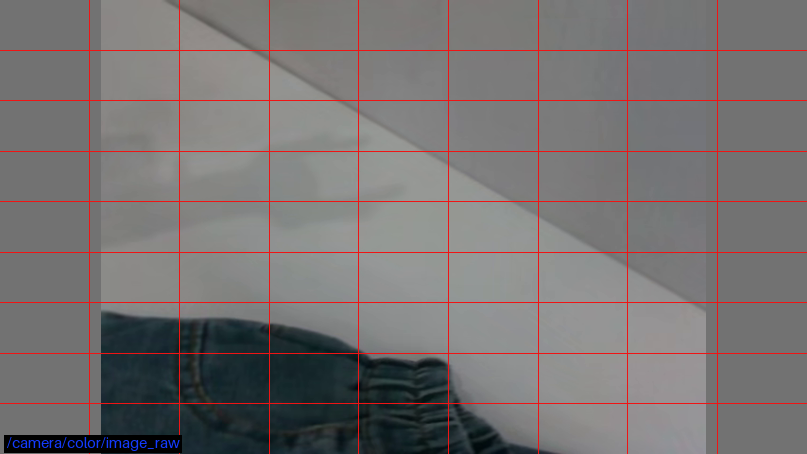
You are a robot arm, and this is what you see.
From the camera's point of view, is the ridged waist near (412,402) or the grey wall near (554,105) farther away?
grey wall
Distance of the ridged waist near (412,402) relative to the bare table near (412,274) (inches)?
3.6
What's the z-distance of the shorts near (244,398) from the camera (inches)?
10.9
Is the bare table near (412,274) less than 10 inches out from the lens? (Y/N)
N.
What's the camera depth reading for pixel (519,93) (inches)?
13.7
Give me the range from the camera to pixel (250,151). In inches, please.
17.0
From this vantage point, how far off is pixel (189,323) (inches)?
12.3
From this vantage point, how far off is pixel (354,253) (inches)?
14.2
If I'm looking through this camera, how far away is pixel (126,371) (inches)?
11.4
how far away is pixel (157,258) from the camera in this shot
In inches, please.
13.9
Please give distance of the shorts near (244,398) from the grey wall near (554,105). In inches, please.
9.1
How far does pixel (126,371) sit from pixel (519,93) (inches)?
10.4
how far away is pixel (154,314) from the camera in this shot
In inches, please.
12.7
